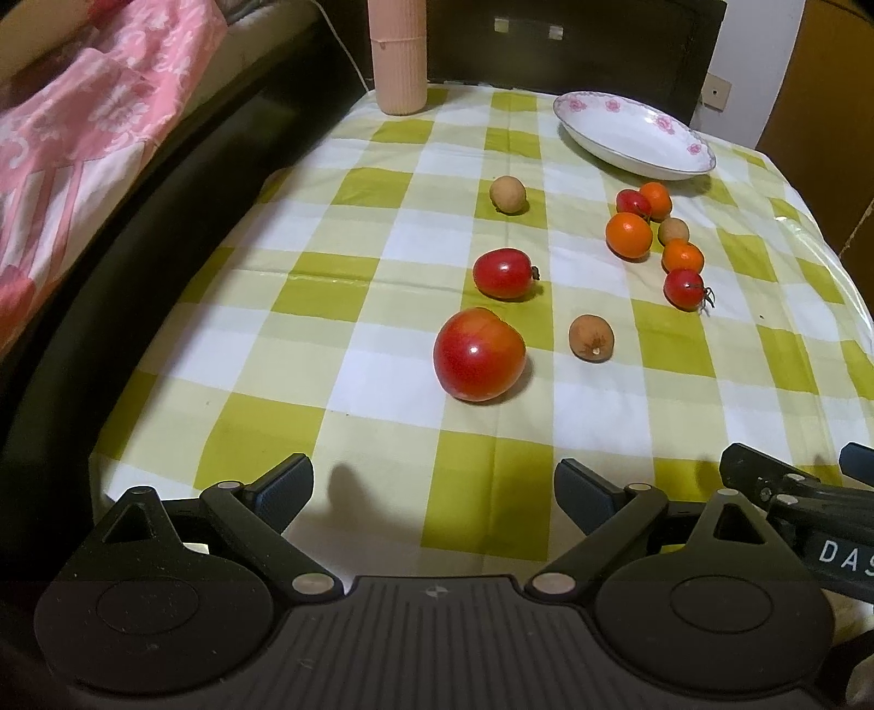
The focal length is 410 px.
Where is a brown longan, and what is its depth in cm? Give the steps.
Position in the image: (591, 337)
Endpoints: (591, 314), (591, 362)
Span in pixels = 362 − 314 = 48 px
Actual span ≈ 2.6 cm
Distance from the camera = focal length × actual span ÷ span in pixels = 410 × 2.6 ÷ 48 = 22.2 cm
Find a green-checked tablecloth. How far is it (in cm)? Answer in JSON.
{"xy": [383, 437], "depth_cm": 19.1}
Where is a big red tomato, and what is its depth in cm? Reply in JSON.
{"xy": [479, 355], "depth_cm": 18.1}
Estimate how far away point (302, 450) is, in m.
0.185
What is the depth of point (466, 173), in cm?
32.2
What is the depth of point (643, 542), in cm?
7.6
